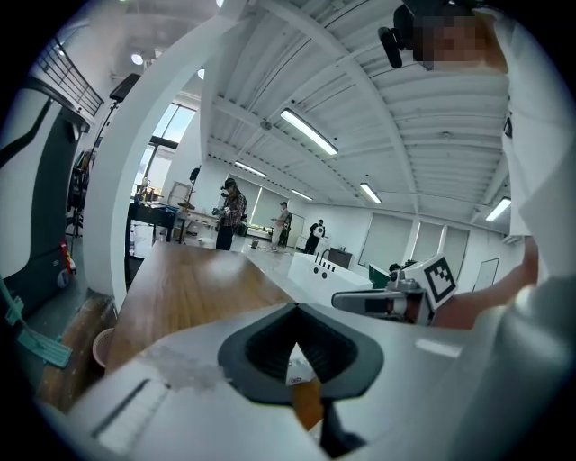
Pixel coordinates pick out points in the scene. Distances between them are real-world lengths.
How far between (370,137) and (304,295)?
2928 millimetres

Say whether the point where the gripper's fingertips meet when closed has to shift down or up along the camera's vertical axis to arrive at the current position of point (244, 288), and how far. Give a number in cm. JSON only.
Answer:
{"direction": "down", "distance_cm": 18.2}

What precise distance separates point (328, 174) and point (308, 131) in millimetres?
1583

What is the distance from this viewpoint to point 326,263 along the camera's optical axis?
7.533 feet

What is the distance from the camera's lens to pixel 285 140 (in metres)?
2.444

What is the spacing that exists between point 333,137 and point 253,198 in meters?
3.636

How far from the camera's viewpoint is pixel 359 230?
430.7 cm

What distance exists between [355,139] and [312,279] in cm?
262.2

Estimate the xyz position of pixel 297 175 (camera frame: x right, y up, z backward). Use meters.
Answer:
(0.215, 1.936, -4.359)

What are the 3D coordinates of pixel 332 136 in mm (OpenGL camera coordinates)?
(762, 1772, -2139)

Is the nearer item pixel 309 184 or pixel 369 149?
pixel 369 149

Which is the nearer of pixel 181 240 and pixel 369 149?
pixel 181 240

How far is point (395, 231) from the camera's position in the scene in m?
3.735

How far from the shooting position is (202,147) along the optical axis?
333.5 centimetres

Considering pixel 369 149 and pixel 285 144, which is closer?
pixel 369 149

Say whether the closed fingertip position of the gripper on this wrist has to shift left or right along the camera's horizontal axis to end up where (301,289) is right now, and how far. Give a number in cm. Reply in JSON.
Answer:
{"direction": "right", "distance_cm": 19.3}

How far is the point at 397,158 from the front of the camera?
1989mm

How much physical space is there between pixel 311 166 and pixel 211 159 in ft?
12.810

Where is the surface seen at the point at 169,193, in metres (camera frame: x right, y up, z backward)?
(-4.520, 1.477, -3.974)

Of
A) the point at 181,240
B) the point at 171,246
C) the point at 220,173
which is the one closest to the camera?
the point at 171,246

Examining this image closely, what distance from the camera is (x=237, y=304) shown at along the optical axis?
16.12 inches

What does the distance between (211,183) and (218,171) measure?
52.4 cm

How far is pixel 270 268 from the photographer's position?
2879 mm

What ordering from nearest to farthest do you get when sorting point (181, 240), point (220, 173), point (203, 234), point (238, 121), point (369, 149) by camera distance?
1. point (181, 240)
2. point (369, 149)
3. point (238, 121)
4. point (203, 234)
5. point (220, 173)

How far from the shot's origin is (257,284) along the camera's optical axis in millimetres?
600

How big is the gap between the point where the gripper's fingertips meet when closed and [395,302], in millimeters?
146

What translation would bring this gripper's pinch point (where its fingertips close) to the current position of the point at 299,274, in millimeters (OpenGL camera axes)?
(149, -743, -2428)
